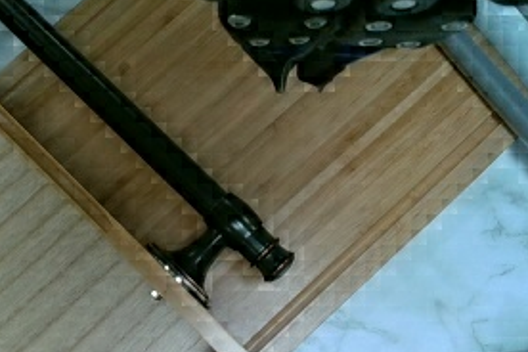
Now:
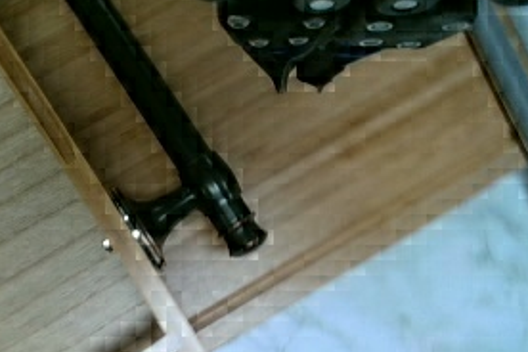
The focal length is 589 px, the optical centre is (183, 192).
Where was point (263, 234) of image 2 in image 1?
[290, 255]
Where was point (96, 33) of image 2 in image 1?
[105, 114]
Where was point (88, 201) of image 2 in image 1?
[130, 260]
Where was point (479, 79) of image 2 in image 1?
[451, 73]
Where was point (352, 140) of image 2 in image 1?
[351, 153]
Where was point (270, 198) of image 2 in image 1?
[290, 220]
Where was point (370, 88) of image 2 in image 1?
[355, 104]
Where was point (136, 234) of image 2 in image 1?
[179, 279]
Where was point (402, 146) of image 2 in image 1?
[397, 148]
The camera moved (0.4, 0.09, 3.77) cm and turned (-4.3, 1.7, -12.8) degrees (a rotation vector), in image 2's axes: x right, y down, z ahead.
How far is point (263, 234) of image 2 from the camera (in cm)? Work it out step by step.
Match in image 1: (290, 255)
Lens distortion: small
With the camera's turn undone = (290, 255) rotated by (4.3, -1.7, 12.8) degrees = (260, 231)
Shift in x = 260 - 263 = -3 px, too small to triangulate
Depth by eye ≈ 32.4 cm
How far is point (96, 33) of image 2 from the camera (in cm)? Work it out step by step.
Match in image 1: (105, 114)
Lens distortion: small
With the camera's turn undone = (105, 114) rotated by (4.3, -1.7, 12.8) degrees = (111, 51)
Shift in y = 51 - 33 = 18 px
Pixels from centre = 51 - 192 = -141 px
Depth = (focal length × move down - pixels from centre × move ahead) / shift = (589 × 0.09 - (-141) × 3.77) / 18 = (53.01 - (-531.57)) / 18 = 584.58 / 18 = 32.5 cm
